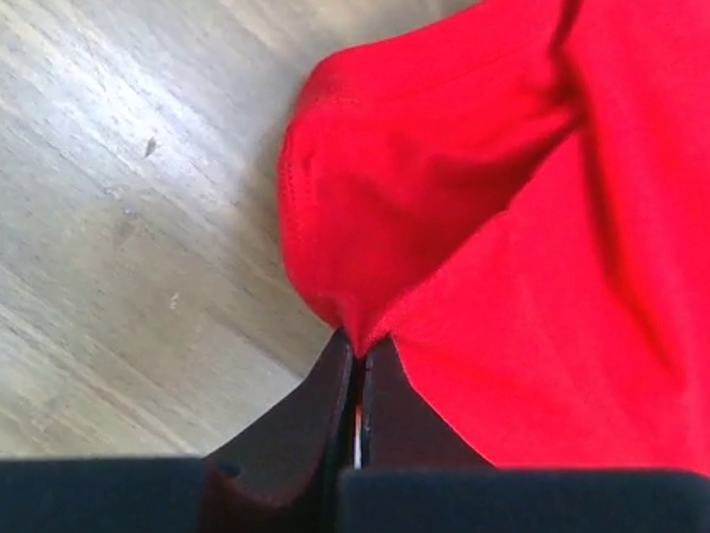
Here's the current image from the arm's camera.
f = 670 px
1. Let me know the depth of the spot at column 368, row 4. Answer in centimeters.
22.3 centimeters
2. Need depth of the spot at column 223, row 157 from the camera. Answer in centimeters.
21.3 centimeters
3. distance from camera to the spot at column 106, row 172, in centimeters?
20.3 centimeters
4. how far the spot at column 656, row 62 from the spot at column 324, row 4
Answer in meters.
0.128 meters
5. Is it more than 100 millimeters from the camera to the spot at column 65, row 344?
yes
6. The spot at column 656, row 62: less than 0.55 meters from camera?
yes
